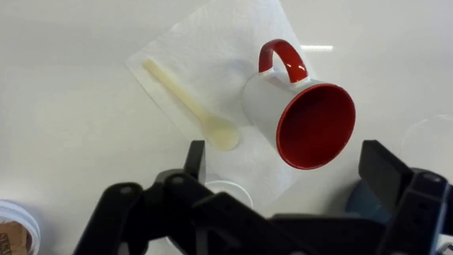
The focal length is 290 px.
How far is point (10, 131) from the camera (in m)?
0.289
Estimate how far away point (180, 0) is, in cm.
29.9
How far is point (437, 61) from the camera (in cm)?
44.6
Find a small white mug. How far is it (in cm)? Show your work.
Location: (318, 111)
Edges: (254, 75), (342, 149)
Size in the image = √((342 - 254)² + (149 - 75)²) = 115 px
Real size ≈ 12.7 cm
Depth = focal length · real size / size in the image = 290 · 12.7 / 115 = 32.0 cm
